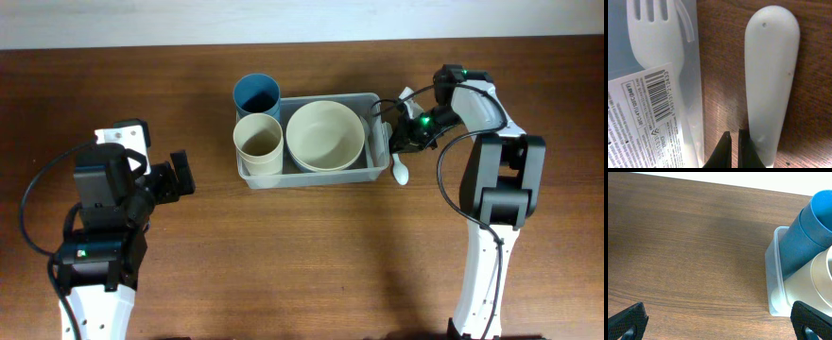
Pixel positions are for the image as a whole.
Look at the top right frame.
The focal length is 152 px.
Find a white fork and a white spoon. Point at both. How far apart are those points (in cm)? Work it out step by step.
White fork: pixel (657, 27), depth ≈ 6.9 cm
White spoon: pixel (769, 69), depth ≈ 6.5 cm
Offset in the image plane ≈ 5.4 cm
Depth offset = 6.9 - 6.5 = 0.4 cm
Total distance = √(offset in the image plane² + depth offset²) = √(5.4² + 0.4²) = 5.4 cm
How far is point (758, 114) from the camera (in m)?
0.08
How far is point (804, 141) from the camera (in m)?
0.07
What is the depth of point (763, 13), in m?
0.06
